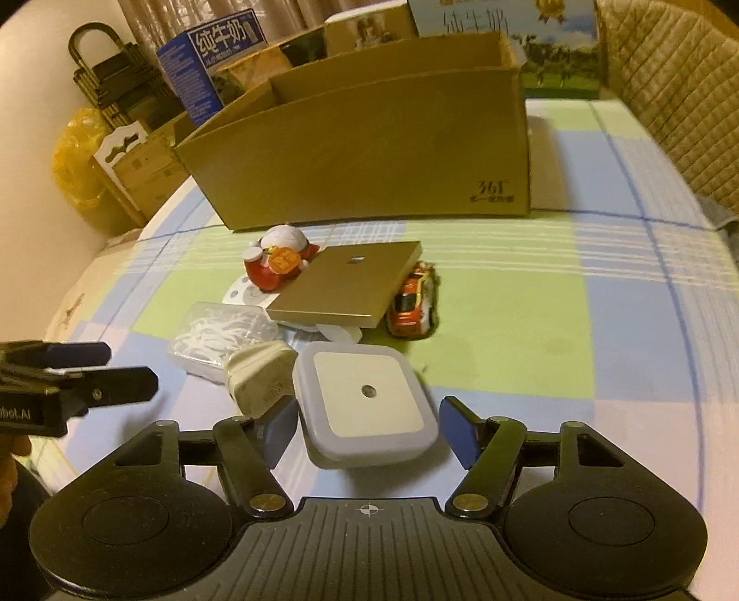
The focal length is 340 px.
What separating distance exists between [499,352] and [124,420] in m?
0.31

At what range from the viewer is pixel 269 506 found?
5.5cm

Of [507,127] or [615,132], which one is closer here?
[507,127]

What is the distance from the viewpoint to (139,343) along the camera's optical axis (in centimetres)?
31.0

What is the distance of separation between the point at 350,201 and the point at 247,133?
11.4 centimetres

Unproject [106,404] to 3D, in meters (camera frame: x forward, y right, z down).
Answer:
(0.126, -0.126, 0.040)

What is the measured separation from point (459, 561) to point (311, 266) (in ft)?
0.78

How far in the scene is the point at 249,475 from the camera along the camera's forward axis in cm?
6.6

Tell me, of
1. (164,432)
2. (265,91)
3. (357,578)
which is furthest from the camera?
(265,91)

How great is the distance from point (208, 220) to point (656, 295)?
0.51 metres

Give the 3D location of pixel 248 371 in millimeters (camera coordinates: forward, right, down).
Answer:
(183, -67, 28)

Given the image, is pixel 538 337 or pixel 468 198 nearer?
pixel 538 337

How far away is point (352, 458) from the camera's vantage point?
0.14 meters

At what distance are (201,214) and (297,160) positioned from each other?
0.847 feet

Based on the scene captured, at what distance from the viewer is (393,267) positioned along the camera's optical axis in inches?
8.85

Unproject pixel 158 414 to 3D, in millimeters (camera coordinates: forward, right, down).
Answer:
(241, -176, 79)

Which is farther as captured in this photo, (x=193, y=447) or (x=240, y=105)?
(x=240, y=105)

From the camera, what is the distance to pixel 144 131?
47.43 inches

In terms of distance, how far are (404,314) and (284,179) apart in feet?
0.59

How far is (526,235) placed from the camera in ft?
0.81

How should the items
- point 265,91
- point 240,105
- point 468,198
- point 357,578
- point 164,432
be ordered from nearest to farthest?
point 357,578
point 164,432
point 468,198
point 240,105
point 265,91

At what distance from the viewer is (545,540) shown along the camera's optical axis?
44mm

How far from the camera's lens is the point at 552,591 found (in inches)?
1.29
